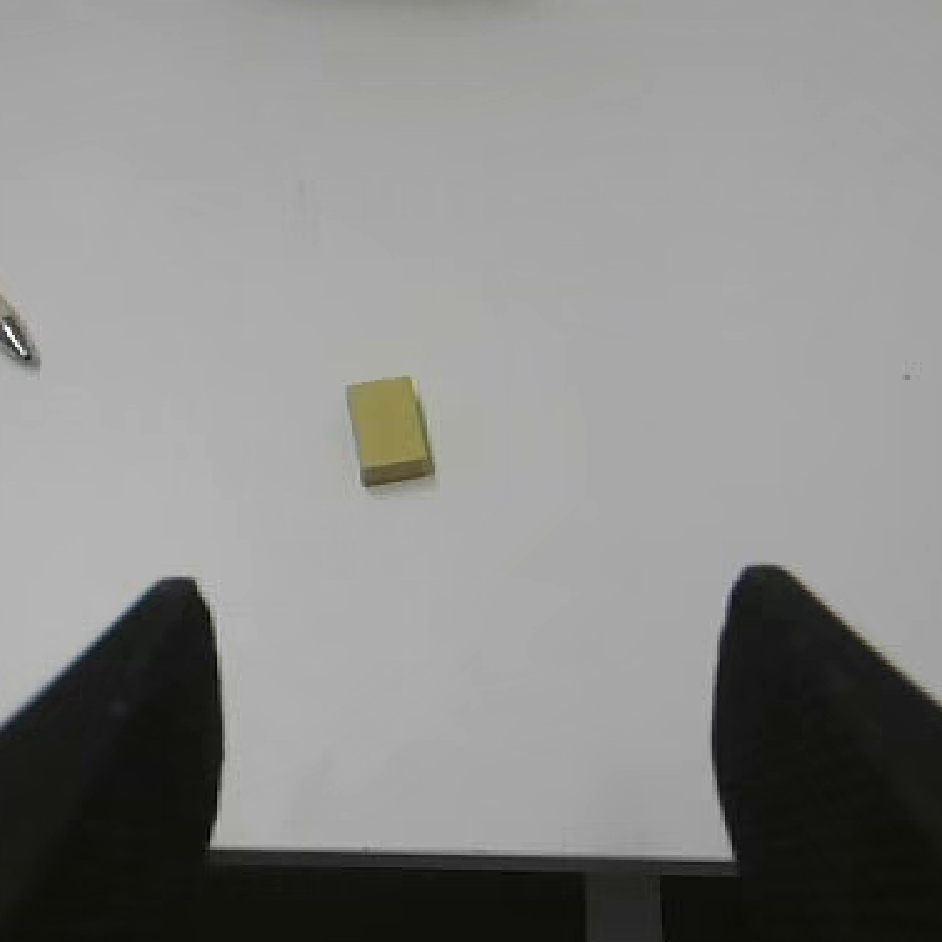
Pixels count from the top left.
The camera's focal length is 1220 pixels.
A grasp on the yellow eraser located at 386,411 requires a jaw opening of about 2 cm.
